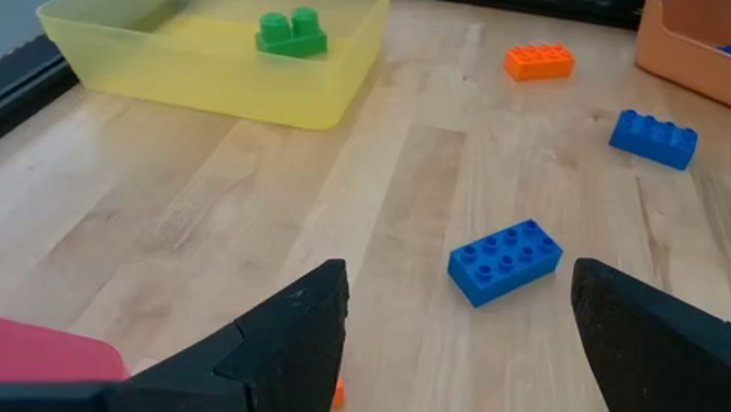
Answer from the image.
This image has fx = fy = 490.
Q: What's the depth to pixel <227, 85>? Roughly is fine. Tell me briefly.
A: I'd estimate 40 cm.
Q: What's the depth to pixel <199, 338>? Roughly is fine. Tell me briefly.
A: I'd estimate 27 cm.
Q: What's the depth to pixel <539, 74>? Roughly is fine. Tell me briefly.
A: I'd estimate 48 cm.
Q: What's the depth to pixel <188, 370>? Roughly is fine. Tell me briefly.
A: I'd estimate 6 cm.
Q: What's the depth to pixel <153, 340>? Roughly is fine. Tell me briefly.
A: I'd estimate 27 cm.
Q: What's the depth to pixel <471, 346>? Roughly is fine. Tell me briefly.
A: I'd estimate 27 cm.
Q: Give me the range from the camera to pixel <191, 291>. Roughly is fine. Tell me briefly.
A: I'd estimate 30 cm.
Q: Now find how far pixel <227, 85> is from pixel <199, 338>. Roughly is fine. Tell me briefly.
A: Around 21 cm, point to point.
